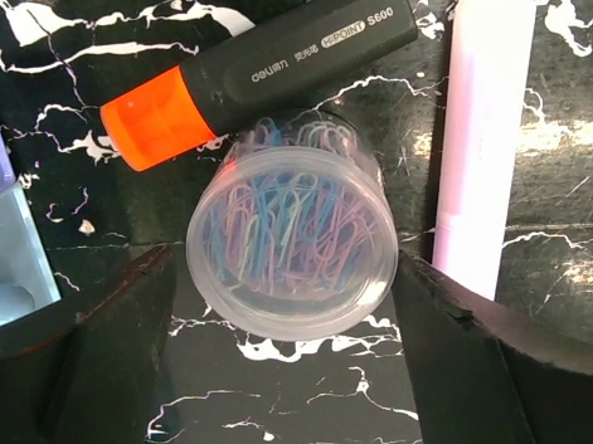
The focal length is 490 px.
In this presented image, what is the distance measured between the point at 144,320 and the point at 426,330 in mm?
66

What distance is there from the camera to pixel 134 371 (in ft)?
0.36

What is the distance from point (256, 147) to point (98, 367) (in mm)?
75

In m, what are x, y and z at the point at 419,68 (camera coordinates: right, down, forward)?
(0.041, -0.052, 0.163)

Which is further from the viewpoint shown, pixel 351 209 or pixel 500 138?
pixel 500 138

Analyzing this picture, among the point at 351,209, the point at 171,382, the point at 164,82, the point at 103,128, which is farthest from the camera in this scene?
the point at 171,382

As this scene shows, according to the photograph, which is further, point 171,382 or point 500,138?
point 171,382

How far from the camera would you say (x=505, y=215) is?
17.2cm

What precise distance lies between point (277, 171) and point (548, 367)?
3.20 inches

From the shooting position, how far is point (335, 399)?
235 mm

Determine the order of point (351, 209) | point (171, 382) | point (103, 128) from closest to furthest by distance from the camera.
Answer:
point (351, 209) < point (103, 128) < point (171, 382)

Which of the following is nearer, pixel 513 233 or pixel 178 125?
pixel 178 125

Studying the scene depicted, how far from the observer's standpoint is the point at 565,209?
18.4 cm

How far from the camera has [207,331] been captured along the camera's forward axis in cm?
22.1

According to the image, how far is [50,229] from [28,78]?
0.204ft

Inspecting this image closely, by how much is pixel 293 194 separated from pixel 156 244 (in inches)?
3.63

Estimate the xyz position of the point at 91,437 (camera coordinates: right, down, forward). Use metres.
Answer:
(-0.036, 0.038, 0.087)

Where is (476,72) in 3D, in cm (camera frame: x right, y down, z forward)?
(5.4, -4.5, 14.4)

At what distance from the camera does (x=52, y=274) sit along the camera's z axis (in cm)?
21.1

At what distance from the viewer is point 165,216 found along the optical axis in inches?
7.68

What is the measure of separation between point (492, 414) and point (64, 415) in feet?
0.22

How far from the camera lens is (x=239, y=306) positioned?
0.459ft

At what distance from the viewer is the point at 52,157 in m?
0.19
